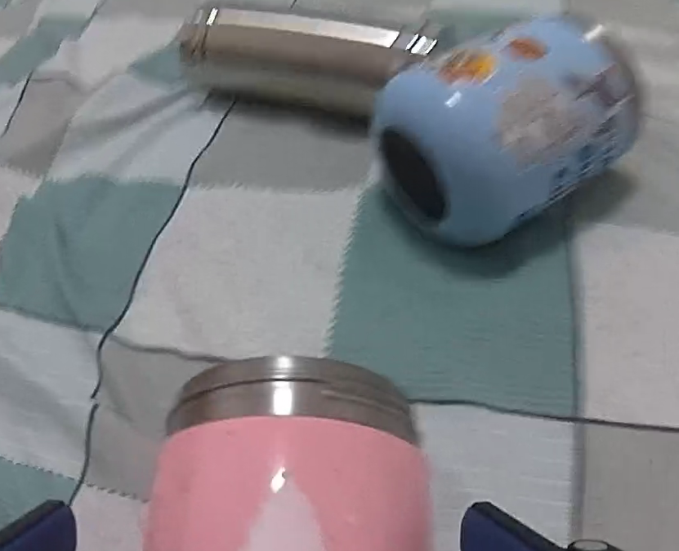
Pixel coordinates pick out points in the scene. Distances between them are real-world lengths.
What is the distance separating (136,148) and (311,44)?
0.120 m

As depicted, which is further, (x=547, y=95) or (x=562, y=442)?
(x=547, y=95)

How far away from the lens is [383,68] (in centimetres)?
30.2

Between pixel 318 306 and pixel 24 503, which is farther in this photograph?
pixel 318 306

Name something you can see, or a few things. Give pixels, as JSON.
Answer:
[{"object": "pink cup", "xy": [286, 526]}]

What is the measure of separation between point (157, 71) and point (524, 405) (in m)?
0.322

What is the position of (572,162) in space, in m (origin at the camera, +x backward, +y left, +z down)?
(-0.250, -0.102, -0.051)

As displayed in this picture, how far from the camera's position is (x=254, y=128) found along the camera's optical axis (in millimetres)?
346

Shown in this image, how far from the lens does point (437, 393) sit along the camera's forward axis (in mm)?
229

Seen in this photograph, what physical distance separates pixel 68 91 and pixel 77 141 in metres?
0.070

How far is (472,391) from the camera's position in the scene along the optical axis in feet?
0.748

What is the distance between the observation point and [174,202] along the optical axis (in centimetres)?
31.6

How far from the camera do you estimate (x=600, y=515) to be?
7.57 inches

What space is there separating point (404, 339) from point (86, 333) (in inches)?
5.57

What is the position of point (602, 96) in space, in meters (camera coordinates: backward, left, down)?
(-0.247, -0.118, -0.082)

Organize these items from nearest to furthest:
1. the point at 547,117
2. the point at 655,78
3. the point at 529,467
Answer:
1. the point at 529,467
2. the point at 547,117
3. the point at 655,78

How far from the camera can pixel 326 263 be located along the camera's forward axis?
0.899 feet

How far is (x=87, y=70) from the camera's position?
1.344ft
